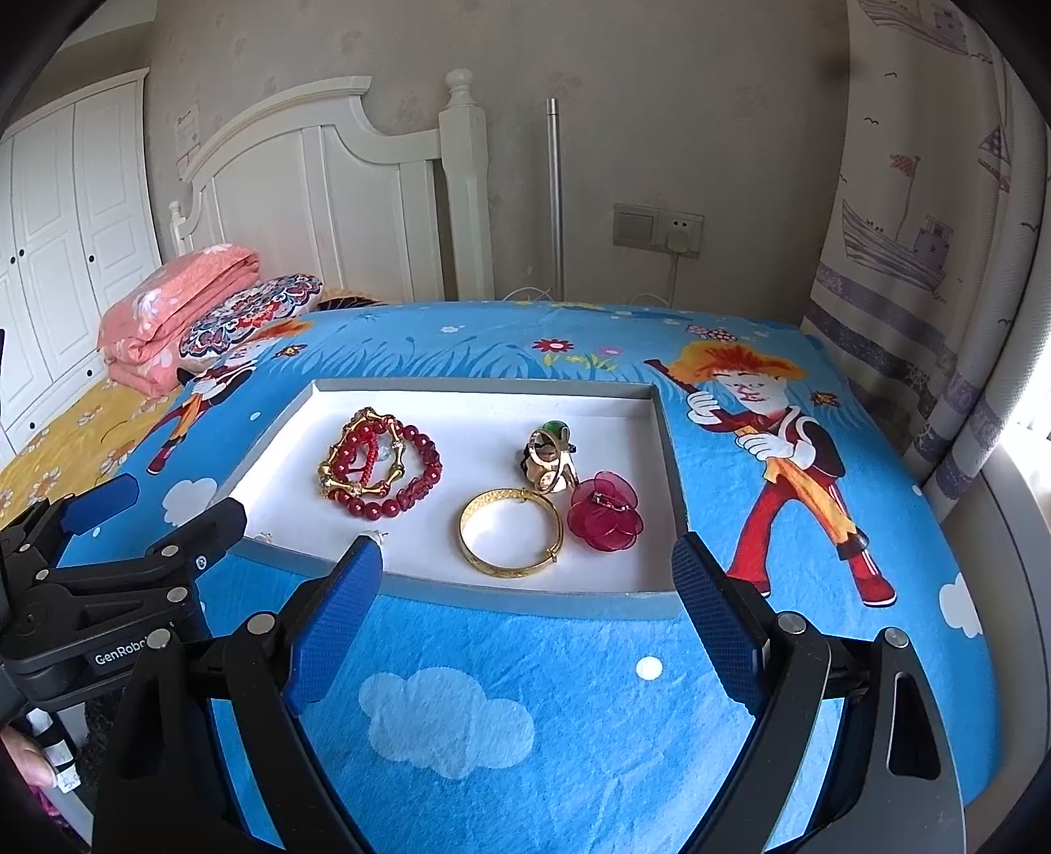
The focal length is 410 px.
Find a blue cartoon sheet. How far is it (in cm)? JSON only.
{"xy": [519, 734], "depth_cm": 14.1}
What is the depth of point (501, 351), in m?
0.409
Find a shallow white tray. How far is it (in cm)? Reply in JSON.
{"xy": [479, 425], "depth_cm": 30.2}
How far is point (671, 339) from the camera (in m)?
0.424
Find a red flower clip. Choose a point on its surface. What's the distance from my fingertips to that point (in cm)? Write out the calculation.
Where the fingertips would meet: pixel (532, 545), depth: about 12.9 cm
Red flower clip: pixel (603, 517), depth: about 20.7 cm
Forward = object depth - fingertip depth = 20.7 - 12.9 = 7.8 cm
Right of the fingertips: about 3.8 cm
Down from the fingertips: about 0.7 cm
Straight-line distance = sqrt(forward^2 + right^2 + down^2) = sqrt(7.8^2 + 3.8^2 + 0.7^2) = 8.7 cm
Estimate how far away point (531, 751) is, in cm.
13.5
